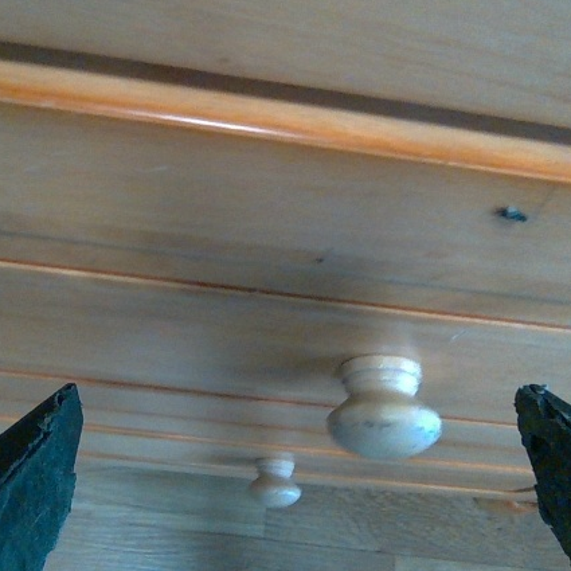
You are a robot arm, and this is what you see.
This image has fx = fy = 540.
Input: Is the round pale knob at (383, 407) sitting left or right of the fingertips?
Output: right
Input: Vertically, in the tool's frame, how far is it from the tool tip's line to the round pale knob at (383, 407)? Give it in centimeters. Write numbers in words.
Output: one centimetre down
